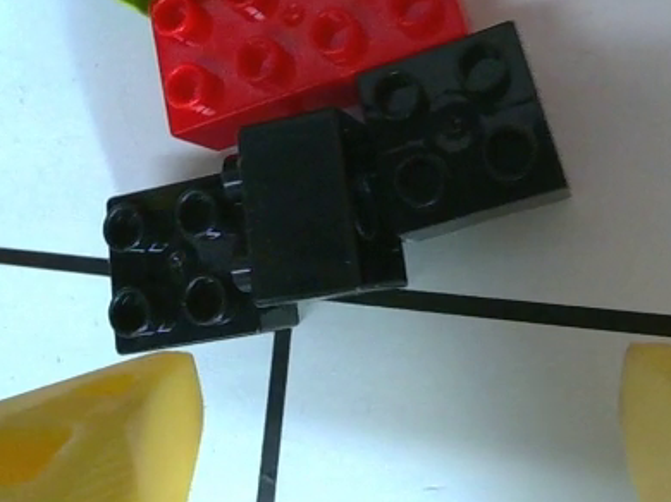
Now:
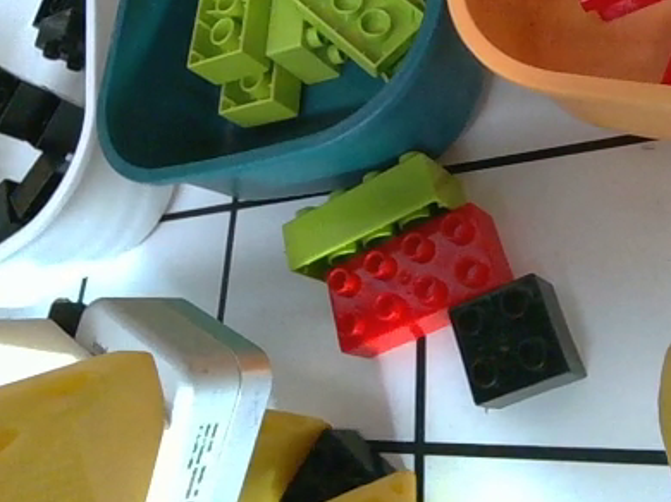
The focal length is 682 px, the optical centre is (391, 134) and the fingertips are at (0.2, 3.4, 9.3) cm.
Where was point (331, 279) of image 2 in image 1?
[158, 10]
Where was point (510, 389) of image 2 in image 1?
[461, 212]
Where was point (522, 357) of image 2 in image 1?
[491, 158]
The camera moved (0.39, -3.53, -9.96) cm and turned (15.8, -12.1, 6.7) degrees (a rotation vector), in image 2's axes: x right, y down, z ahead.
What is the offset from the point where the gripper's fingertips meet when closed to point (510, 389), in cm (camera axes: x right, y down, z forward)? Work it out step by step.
Match in image 1: (461, 212)
Lens distortion: small
Without the rotation = (461, 212) rotated by (-15.8, 12.1, -6.7) degrees = (646, 404)
Shift in x = 646 - 510 = 136 px
Pixels from centre = 646 - 391 = 255 px
Depth = (focal length · move right - pixels from centre · move ahead) / shift = (682 · 0.39 - 255 · (-9.96)) / 136 = (265.98 - (-2539.8)) / 136 = 2805.78 / 136 = 20.6 cm
Right of the camera = (x - centre x) · depth / focal length = (510 - 391) · 20.6 / 682 = 3.6 cm
Down from the camera = (y - centre y) · depth / focal length = (389 - 134) · 20.6 / 682 = 7.7 cm
From the fingertips = (right, down, depth) - fingertips = (3.6, 7.7, 20.6) - (0.2, 3.4, 9.3) = (3.4, 4.3, 11.3) cm
If I closed now, would that point be between the fingertips? no
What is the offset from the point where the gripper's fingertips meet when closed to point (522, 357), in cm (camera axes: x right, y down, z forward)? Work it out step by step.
Match in image 1: (491, 158)
Lens distortion: small
Without the rotation = (491, 158) rotated by (-15.8, 12.1, -6.7) degrees = (669, 338)
Shift in x = 669 - 522 = 147 px
Pixels from centre = 669 - 391 = 278 px
Depth = (focal length · move right - pixels from centre · move ahead) / shift = (682 · 0.39 - 278 · (-9.96)) / 147 = (265.98 - (-2768.88)) / 147 = 3034.86 / 147 = 20.6 cm
Right of the camera = (x - centre x) · depth / focal length = (522 - 391) · 20.6 / 682 = 4.0 cm
Down from the camera = (y - centre y) · depth / focal length = (357 - 134) · 20.6 / 682 = 6.7 cm
From the fingertips = (right, down, depth) - fingertips = (4.0, 6.7, 20.6) - (0.2, 3.4, 9.3) = (3.8, 3.3, 11.3) cm
If I closed now, would that point be between the fingertips? no
